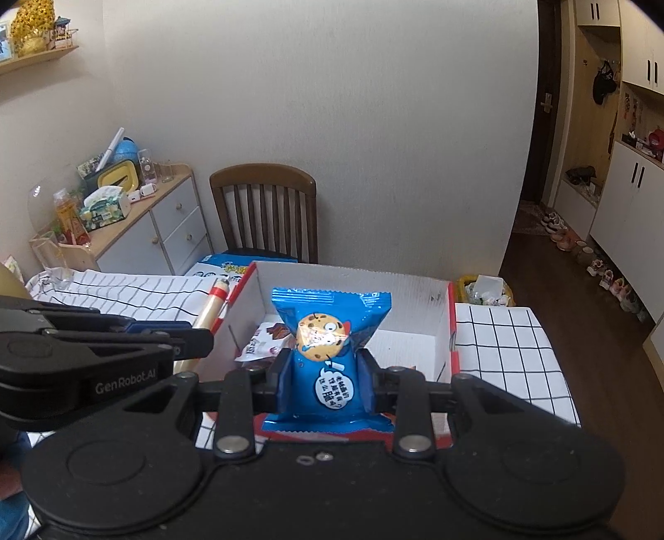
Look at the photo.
Check whether the distance from the camera to the spot at (263, 464) exceeds 2 cm. Answer: Yes.
Figure out whether the spot at (474, 351) or the spot at (148, 159) is nearer the camera. Answer: The spot at (474, 351).
Calculate the distance from the spot at (559, 213) to the spot at (474, 351). Answer in cm. Answer: 268.6 cm.
Distance of the spot at (190, 148) from camera < 250 cm? Answer: Yes.
